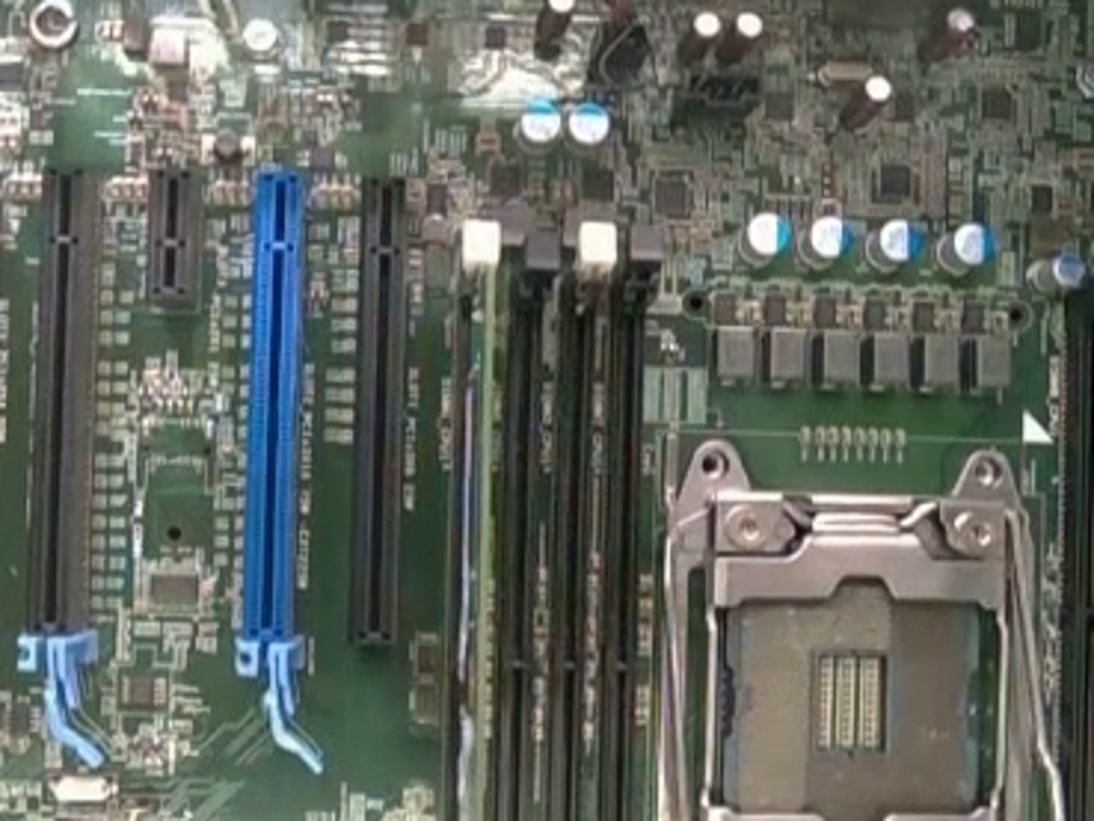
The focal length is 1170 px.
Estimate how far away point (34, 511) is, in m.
0.229
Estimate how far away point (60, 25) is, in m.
0.233
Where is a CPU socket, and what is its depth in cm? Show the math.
Pixel: (858, 766)
Endpoints: (662, 700), (1042, 700)
Span in the image = 1042 − 662 = 380 px
Physical span ≈ 7.8 cm
Distance from the camera = focal length × physical span / span in the image = 1170 × 7.8 / 380 = 24.0 cm
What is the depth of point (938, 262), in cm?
23.8
